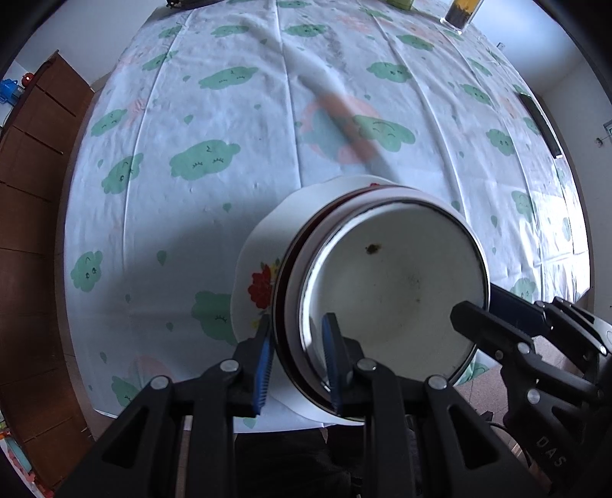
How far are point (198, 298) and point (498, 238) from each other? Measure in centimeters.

31.9 centimeters

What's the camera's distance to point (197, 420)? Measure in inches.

2.0 inches

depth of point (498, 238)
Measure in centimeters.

19.4 centimeters

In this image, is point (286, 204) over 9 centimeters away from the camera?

Yes

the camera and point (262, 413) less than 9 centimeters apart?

No

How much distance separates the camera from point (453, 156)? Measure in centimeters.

20.0 centimeters

